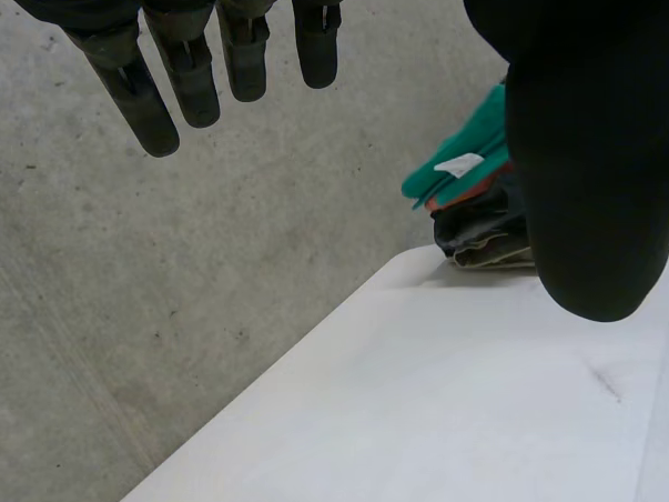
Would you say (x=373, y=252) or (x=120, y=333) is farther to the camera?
(x=373, y=252)

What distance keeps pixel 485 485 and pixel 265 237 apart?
542 mm

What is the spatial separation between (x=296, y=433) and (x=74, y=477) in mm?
286

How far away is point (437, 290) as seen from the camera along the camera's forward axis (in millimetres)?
695

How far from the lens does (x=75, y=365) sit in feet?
1.800

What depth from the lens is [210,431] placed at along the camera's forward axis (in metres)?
0.619

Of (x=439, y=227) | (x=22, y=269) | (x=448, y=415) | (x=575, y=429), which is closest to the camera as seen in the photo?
(x=575, y=429)

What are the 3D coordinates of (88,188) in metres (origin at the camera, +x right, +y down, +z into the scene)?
(-0.336, -0.086, 0.589)

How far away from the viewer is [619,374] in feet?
1.202

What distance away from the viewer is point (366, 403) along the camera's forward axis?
49.6cm

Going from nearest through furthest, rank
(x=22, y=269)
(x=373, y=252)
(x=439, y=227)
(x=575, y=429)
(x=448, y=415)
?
(x=575, y=429), (x=448, y=415), (x=22, y=269), (x=439, y=227), (x=373, y=252)

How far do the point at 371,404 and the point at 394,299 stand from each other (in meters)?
0.281

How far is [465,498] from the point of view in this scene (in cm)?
32.5

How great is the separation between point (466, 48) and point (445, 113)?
301mm

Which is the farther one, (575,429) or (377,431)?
(377,431)

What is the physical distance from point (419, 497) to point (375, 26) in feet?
3.437

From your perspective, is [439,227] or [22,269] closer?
[22,269]

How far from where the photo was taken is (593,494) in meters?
0.286

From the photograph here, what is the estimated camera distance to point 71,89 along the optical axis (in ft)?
1.949

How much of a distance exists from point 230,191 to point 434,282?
37.6cm

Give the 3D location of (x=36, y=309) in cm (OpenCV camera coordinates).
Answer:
(-36.8, 7.2, 53.0)

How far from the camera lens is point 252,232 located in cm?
75.5

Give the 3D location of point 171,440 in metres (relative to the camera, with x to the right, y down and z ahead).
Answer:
(-0.232, 0.270, 0.613)
